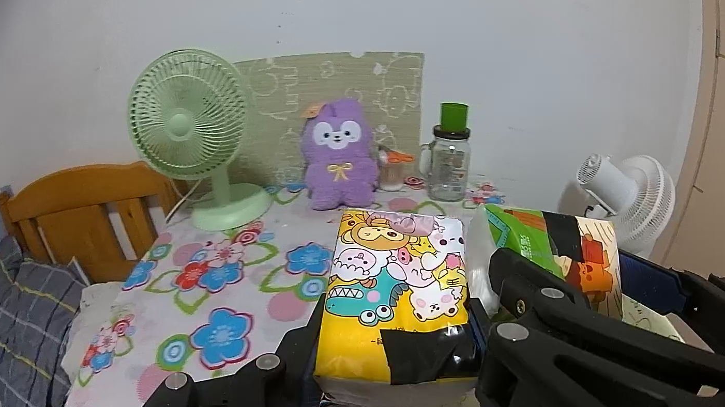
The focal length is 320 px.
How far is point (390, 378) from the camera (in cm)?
8.2
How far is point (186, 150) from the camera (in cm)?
40.3
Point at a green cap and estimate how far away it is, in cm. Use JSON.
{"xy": [453, 114], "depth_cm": 55.6}
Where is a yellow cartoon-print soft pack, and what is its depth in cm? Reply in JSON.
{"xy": [398, 273], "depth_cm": 11.0}
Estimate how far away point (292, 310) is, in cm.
36.8
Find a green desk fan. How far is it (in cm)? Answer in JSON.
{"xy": [186, 105], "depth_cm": 36.7}
